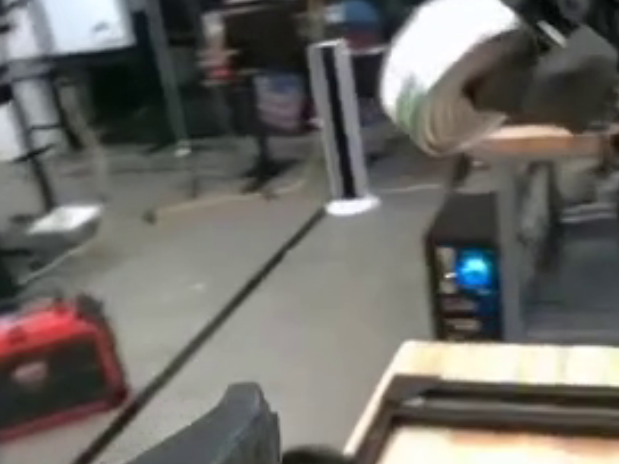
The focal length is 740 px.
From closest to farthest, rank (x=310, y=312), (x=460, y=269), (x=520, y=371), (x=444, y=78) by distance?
(x=444, y=78) < (x=520, y=371) < (x=460, y=269) < (x=310, y=312)

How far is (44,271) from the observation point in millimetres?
3801

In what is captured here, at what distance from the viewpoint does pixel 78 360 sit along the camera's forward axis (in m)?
2.466

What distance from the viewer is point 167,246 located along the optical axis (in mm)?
3913

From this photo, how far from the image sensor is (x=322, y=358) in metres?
2.586

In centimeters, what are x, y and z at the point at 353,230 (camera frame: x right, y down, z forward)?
(23.1, -0.1, 369.9)

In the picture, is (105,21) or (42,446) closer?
(42,446)

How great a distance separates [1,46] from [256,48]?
4.174 ft

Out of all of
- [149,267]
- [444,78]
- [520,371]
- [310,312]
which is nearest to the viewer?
[444,78]

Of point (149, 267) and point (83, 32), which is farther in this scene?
point (83, 32)

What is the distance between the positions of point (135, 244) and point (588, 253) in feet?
7.662

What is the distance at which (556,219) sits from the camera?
3.096m

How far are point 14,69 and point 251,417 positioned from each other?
13.785ft

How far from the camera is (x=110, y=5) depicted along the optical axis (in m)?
4.338

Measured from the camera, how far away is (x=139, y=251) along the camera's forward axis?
155.29 inches

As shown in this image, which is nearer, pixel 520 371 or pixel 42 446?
pixel 520 371

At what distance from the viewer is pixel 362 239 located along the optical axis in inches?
140.71

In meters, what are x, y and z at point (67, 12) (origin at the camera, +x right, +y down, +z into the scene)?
(-1.306, -1.191, 4.329)

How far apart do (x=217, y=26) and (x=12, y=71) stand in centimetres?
104.5

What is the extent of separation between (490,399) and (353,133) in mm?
3266

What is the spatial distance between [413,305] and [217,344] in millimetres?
761

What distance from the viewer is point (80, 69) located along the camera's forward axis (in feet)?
14.939

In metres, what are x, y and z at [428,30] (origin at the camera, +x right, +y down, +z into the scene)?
(0.068, -0.112, 0.417)
